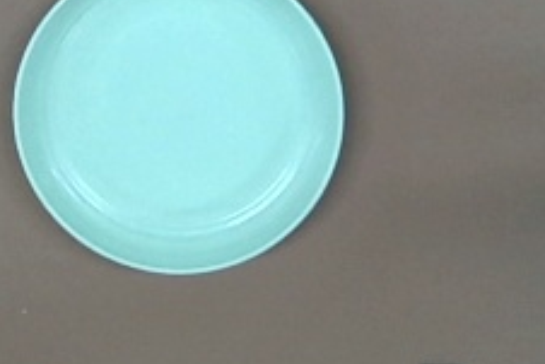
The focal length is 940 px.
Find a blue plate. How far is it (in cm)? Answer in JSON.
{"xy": [177, 90], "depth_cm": 57.9}
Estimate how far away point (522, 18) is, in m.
0.573
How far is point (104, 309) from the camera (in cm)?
61.1
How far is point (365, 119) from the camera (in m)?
0.585
